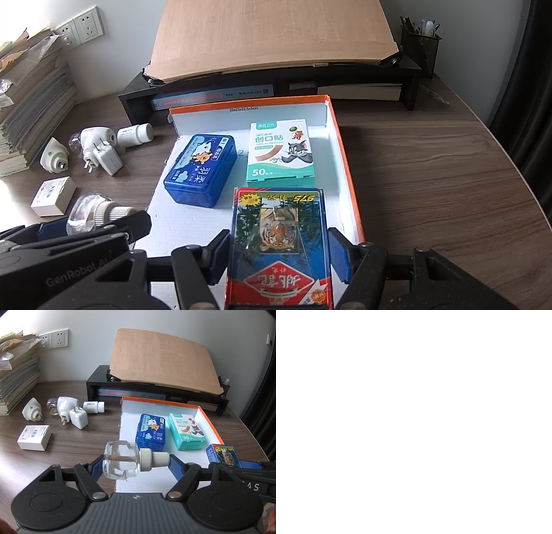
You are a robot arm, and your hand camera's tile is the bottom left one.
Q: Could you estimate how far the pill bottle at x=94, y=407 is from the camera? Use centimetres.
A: It's about 31.4 centimetres away.
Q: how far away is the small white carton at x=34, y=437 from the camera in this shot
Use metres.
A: Roughly 0.208 metres.
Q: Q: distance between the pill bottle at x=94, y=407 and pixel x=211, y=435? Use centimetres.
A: Around 30.3 centimetres.
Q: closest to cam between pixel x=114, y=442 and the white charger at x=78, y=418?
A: pixel x=114, y=442
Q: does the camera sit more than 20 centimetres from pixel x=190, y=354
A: Yes.
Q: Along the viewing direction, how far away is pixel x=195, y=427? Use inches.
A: The depth is 11.3 inches.
